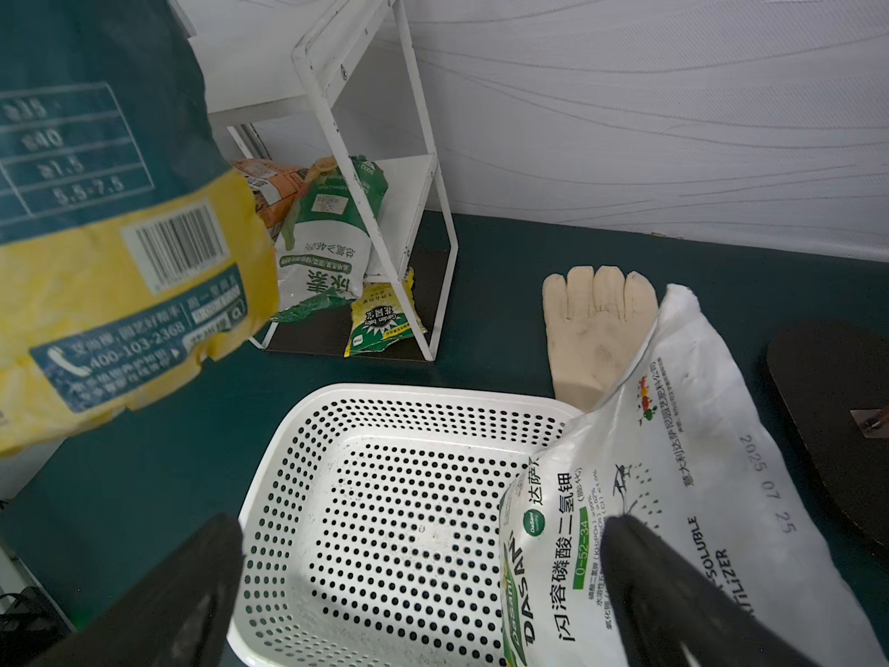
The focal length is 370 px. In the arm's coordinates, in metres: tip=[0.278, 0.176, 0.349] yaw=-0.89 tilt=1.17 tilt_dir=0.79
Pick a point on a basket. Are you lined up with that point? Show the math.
Basket: pixel (390, 466)
Going straight down, the gripper lands at: (500, 626)
Error right in the image ≈ -0.113 m
Error up in the image ≈ 0.145 m
Image right, in the arm's axes = (cos(yaw), sin(yaw)) = (cos(-0.89), sin(-0.89)) = (0.629, -0.777)
Image up, in the arm's axes = (-sin(yaw), cos(yaw)) = (0.777, 0.629)
Move = error right × image right + error up × image up = -0.113 × (0.629, -0.777) + 0.145 × (0.777, 0.629) = (0.042, 0.179) m
Target = tip + move = (0.278, 0.176) + (0.042, 0.179) = (0.320, 0.355) m
Length of the move = √(0.042² + 0.179²) = 0.184 m
Lined up (within 0.02 m)? 0.184 ≥ 0.02, so no
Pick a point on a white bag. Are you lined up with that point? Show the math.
White bag: pixel (672, 457)
Going straight down, the gripper lands at: (500, 626)
Error right in the image ≈ 0.111 m
Error up in the image ≈ 0.056 m
Image right, in the arm's axes = (cos(yaw), sin(yaw)) = (cos(-0.89), sin(-0.89)) = (0.629, -0.777)
Image up, in the arm's axes = (-sin(yaw), cos(yaw)) = (0.777, 0.629)
Move = error right × image right + error up × image up = 0.111 × (0.629, -0.777) + 0.056 × (0.777, 0.629) = (0.113, -0.051) m
Target = tip + move = (0.278, 0.176) + (0.113, -0.051) = (0.391, 0.125) m
Length of the move = √(0.113² + (-0.051)²) = 0.124 m
Lined up (within 0.02 m)? 0.124 ≥ 0.02, so no
